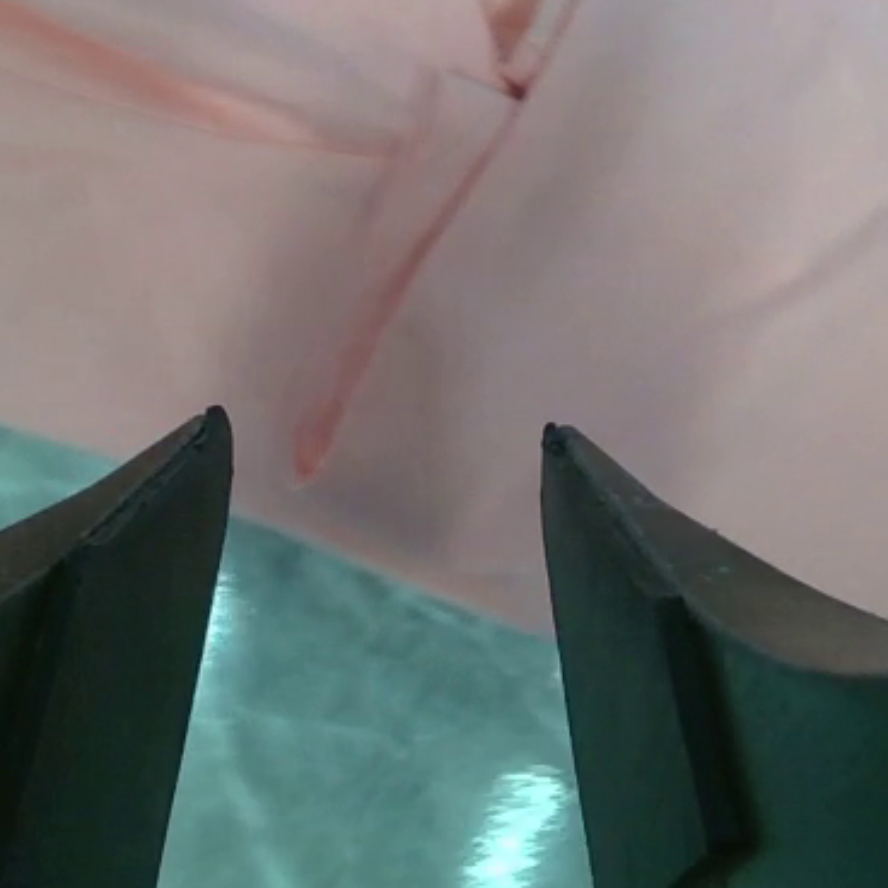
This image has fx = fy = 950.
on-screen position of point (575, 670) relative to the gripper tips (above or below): below
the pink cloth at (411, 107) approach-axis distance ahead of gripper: 113 mm
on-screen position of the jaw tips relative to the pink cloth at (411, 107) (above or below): below
